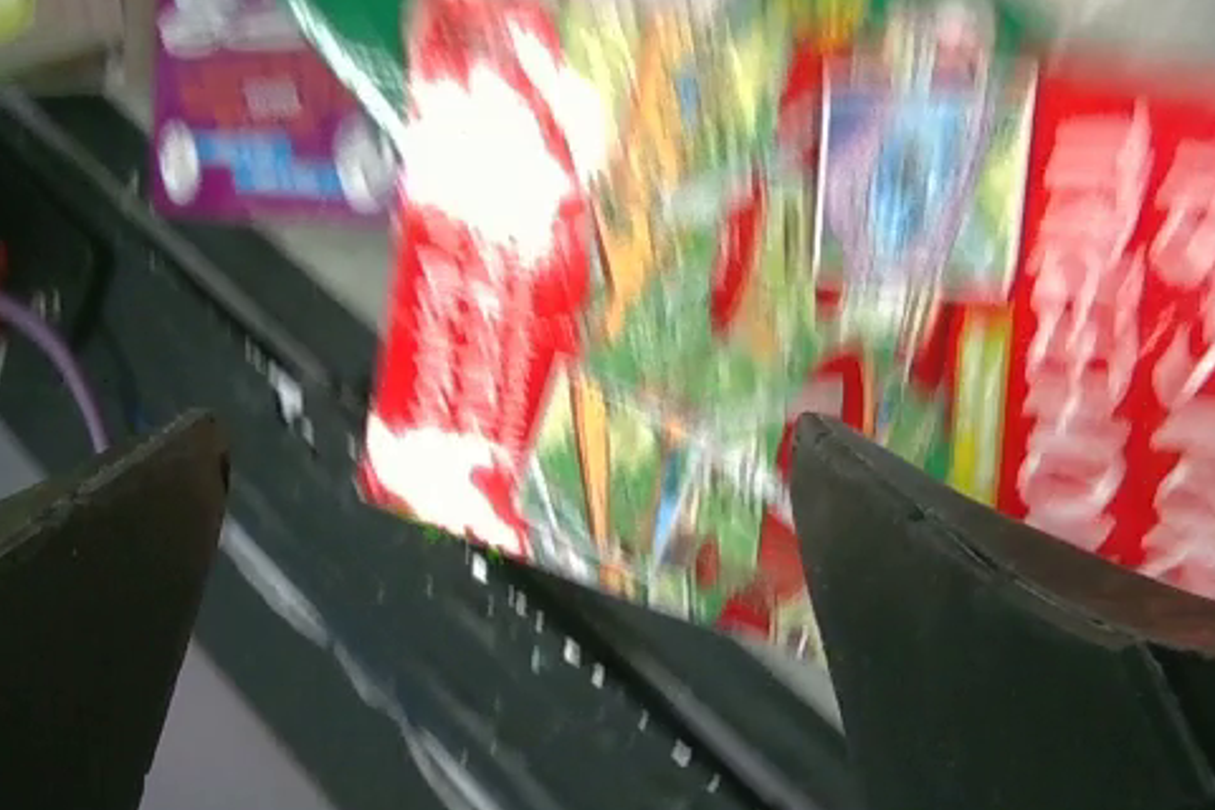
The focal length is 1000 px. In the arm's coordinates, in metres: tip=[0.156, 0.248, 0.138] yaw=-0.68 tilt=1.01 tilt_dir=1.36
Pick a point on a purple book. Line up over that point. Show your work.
Purple book: pixel (261, 137)
Spot straight below the gripper: (739, 395)
Gap right in the image ≈ -0.169 m
Gap up in the image ≈ 0.073 m
Image right, in the arm's axes = (cos(yaw), sin(yaw)) = (cos(-0.68), sin(-0.68)) = (0.778, -0.629)
Image up, in the arm's axes = (-sin(yaw), cos(yaw)) = (0.629, 0.778)
Move = gap right × image right + gap up × image up = -0.169 × (0.778, -0.629) + 0.073 × (0.629, 0.778) = (-0.086, 0.163) m
New position = tip + move = (0.156, 0.248) + (-0.086, 0.163) = (0.070, 0.411) m
Length of the move = √((-0.086)² + 0.163²) = 0.184 m
Lined up before moving (within 0.02 m)? 0.184 ≥ 0.02, so no
